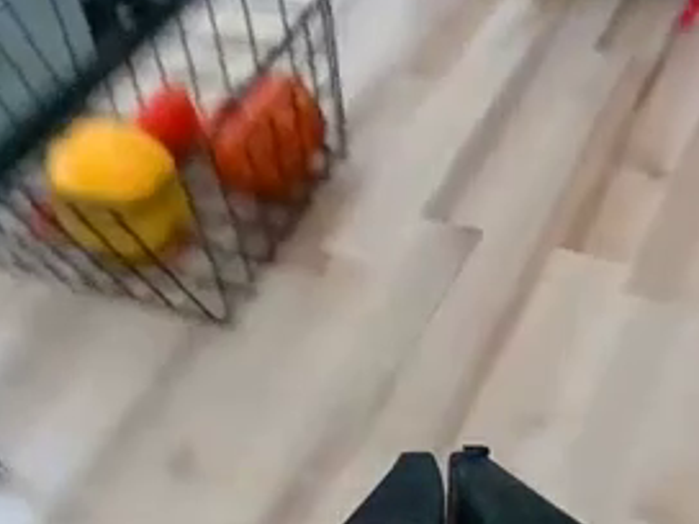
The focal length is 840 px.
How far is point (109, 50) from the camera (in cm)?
67.8
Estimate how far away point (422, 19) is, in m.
0.643
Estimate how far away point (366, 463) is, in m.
0.410
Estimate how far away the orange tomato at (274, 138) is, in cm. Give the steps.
Real size ≈ 7.6 cm
Endpoints: (227, 186), (314, 99)
Size in the image = √((314 − 227)² + (186 − 99)²) = 123 px
Distance = focal length × real size ÷ size in the image = 840 × 7.6 ÷ 123 = 51.9 cm
